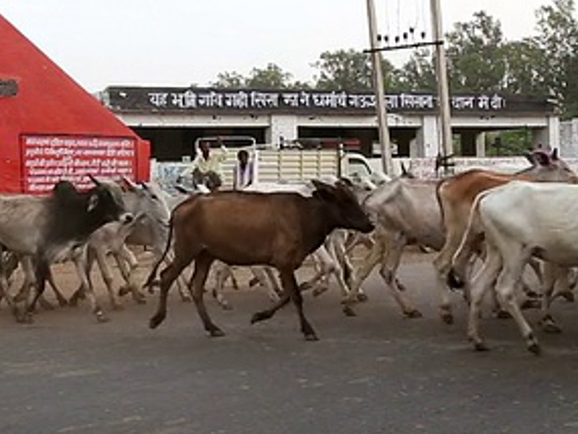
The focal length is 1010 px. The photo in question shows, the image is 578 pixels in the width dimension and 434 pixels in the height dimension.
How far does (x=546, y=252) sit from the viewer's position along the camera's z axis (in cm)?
882

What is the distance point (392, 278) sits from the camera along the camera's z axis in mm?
11761

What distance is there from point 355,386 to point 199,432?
66.8 inches

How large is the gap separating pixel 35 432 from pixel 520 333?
5124mm

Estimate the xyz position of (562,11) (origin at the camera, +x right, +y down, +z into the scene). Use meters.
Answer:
(16.73, -12.62, 62.77)

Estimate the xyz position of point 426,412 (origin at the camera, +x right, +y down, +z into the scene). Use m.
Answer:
(0.90, 1.28, 6.79)

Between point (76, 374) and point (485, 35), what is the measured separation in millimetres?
63524

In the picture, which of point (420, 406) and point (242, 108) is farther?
point (242, 108)

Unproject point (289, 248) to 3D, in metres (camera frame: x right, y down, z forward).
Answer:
(0.00, 0.31, 10.19)

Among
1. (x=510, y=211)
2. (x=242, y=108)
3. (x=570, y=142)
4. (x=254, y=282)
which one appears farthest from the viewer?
(x=570, y=142)

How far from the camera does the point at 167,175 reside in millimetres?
25867

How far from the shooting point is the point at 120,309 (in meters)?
13.0

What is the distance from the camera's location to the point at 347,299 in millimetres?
12127

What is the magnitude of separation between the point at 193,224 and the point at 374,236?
9.21ft

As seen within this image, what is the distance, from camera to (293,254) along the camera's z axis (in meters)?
10.2

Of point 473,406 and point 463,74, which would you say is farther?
point 463,74

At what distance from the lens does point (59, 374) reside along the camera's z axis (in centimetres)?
852

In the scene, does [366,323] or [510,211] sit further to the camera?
[366,323]

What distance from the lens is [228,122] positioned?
36.6 m

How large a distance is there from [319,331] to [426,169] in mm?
16068

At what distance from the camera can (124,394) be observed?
24.9ft

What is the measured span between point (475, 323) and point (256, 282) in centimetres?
665

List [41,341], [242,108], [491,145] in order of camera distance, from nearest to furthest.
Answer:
[41,341]
[242,108]
[491,145]
